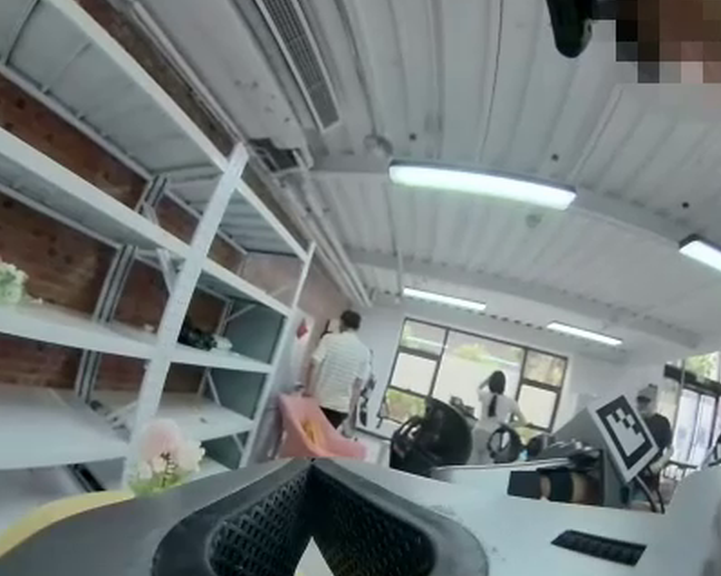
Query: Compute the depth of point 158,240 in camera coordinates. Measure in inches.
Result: 31.5
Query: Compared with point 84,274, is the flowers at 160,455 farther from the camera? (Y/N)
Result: N
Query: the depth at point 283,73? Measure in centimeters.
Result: 138.7
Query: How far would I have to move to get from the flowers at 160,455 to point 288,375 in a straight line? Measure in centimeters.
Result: 192.1
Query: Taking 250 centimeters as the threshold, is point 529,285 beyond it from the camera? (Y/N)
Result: Y
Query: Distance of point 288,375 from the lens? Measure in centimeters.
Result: 211.9
